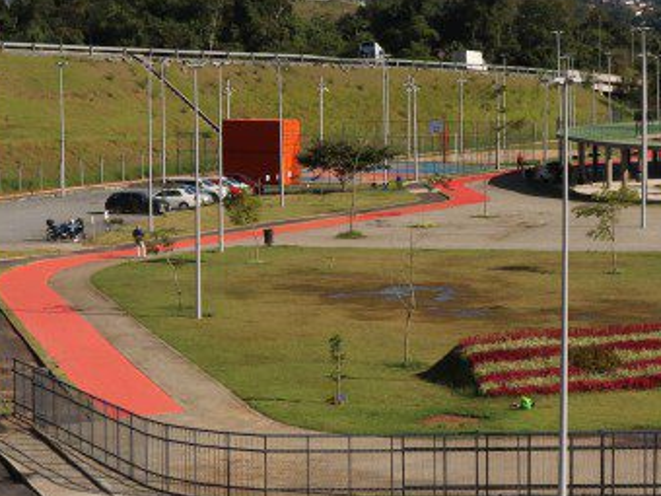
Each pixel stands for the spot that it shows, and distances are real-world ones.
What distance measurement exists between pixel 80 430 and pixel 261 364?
11255 mm

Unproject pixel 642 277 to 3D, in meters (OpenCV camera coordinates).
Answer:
(15.68, 1.51, 74.52)

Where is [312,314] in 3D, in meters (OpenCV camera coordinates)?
(-0.74, 2.84, 65.47)

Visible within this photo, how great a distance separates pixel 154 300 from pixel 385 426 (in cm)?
2655

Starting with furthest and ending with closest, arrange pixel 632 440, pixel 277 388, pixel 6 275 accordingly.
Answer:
1. pixel 6 275
2. pixel 277 388
3. pixel 632 440

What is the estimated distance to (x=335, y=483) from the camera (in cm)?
4001

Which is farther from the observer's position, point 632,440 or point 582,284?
point 582,284

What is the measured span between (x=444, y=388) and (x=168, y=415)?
9.32m

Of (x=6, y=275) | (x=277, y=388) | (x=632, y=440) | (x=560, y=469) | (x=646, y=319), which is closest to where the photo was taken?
(x=560, y=469)

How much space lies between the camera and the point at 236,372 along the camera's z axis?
53.4 m

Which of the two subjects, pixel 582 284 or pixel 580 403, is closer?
pixel 580 403

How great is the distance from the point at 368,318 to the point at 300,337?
5.38 meters

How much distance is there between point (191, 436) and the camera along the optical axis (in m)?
43.6

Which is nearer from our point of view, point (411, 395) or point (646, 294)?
point (411, 395)

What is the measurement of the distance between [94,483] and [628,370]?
19490mm

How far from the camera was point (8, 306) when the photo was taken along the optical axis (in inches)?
2685

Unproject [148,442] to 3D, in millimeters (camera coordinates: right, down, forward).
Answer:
(-4991, 5397, 43000)

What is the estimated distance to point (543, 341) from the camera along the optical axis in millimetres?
51333

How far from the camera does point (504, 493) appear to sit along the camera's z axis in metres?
38.6

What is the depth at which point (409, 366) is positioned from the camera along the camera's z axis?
54.0 meters

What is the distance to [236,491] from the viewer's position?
1544 inches

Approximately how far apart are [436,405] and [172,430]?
28.3 ft

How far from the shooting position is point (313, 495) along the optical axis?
3881 cm
